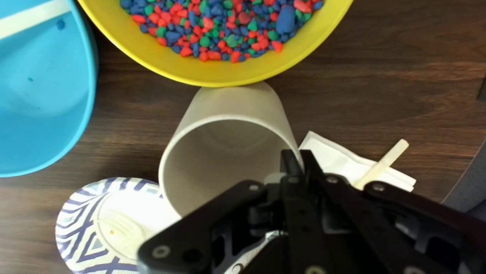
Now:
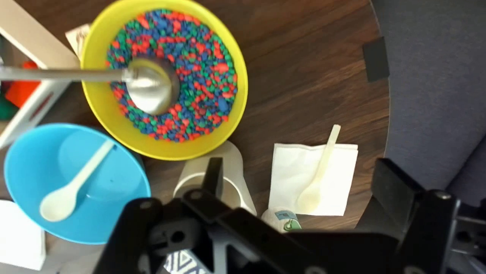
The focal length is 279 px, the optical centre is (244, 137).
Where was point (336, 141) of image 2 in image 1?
[392, 164]
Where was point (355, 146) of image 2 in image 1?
[412, 180]
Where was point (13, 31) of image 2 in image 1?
out of view
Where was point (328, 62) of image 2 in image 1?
[443, 44]
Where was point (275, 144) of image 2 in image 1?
[310, 133]
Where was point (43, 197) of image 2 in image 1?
out of view
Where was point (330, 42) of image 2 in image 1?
[463, 14]
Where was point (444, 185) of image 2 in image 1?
hidden
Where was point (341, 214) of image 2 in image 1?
hidden
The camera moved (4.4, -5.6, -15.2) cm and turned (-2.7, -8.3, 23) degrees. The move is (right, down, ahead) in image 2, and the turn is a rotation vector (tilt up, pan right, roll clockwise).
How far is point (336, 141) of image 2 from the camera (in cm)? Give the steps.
In image 1: (392, 164)
Lens distortion: small
With the camera's turn undone = (392, 164) rotated by (2.7, 8.3, -23) degrees = (444, 79)
Disparity in x = 444 − 336 = 108 px
Pixels from centre = 444 − 244 = 200 px
Depth = (focal length × move right − pixels from centre × move ahead) / disparity = (279 × 4.4 − 200 × (-15.2)) / 108 = (1227.6 − (-3040)) / 108 = 4267.6 / 108 = 39.5 cm
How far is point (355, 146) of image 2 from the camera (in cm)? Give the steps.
In image 1: (412, 180)
Lens distortion: small
With the camera's turn undone = (412, 180) rotated by (2.7, 8.3, -23) degrees = (473, 86)
Disparity in x = 473 − 355 = 118 px
Pixels from centre = 473 − 244 = 229 px
Depth = (focal length × move right − pixels from centre × move ahead) / disparity = (279 × 4.4 − 229 × (-15.2)) / 118 = (1227.6 − (-3480.8)) / 118 = 4708.4 / 118 = 39.9 cm
